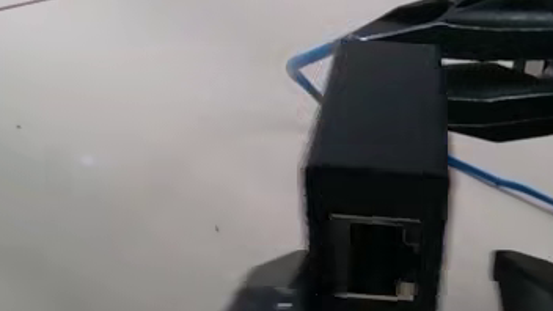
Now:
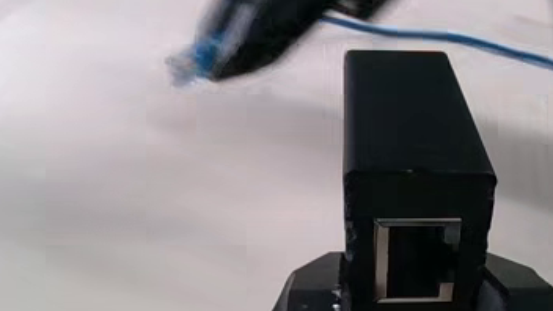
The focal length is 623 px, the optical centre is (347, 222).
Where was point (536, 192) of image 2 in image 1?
out of view
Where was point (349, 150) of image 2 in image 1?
on the gripper
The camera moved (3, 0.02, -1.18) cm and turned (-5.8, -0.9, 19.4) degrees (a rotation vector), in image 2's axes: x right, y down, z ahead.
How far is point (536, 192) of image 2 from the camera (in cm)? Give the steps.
Match in image 1: out of view, so can't triangulate
Depth by eye ~ 32.8 cm
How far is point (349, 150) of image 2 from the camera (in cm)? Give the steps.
Match in image 1: it moves with the camera, so can't triangulate
Depth by eye ~ 8.6 cm
